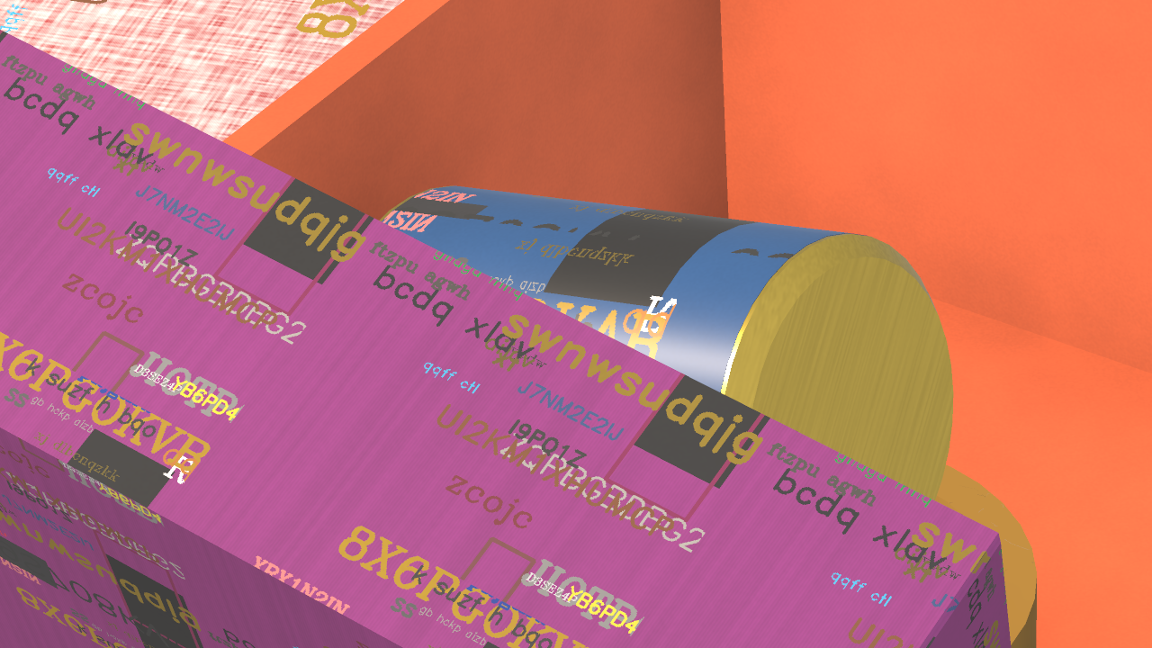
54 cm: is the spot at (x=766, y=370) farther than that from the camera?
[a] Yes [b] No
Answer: a
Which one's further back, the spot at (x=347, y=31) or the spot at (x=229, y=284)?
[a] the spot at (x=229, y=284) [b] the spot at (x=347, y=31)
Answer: b
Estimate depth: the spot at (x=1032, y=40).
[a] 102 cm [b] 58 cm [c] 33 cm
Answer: a
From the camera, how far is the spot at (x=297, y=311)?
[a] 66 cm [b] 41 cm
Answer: a
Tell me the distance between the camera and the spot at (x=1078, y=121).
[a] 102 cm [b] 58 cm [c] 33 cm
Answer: a
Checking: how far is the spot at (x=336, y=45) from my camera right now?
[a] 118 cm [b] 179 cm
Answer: a
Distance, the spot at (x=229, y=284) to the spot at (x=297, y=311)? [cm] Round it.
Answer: 1 cm
